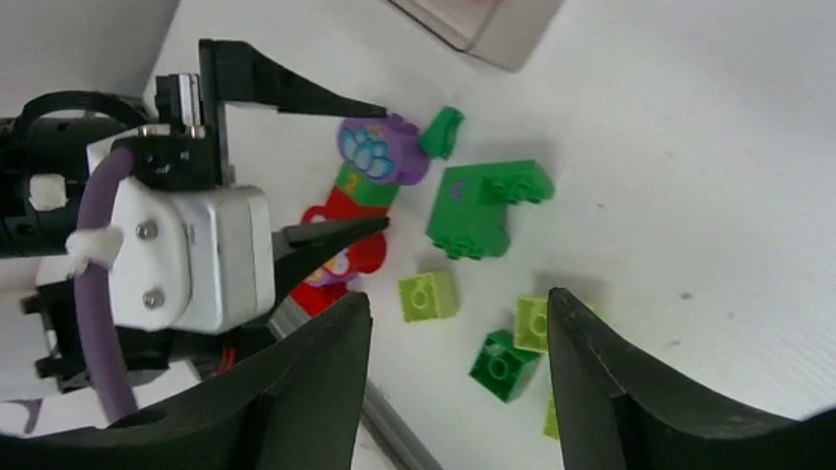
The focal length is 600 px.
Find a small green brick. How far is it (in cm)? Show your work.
Pixel: (427, 296)
Edge pixels: (401, 300), (455, 292)
Apparent size = sqrt((455 - 401)^2 + (300 - 292)^2) = 55 px
True size: about 3.7 cm
Depth = focal length * true size / apparent size = 600 * 3.7 / 55 = 40.4 cm
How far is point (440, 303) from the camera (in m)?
0.39
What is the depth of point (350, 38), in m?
0.45
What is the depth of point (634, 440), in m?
0.07
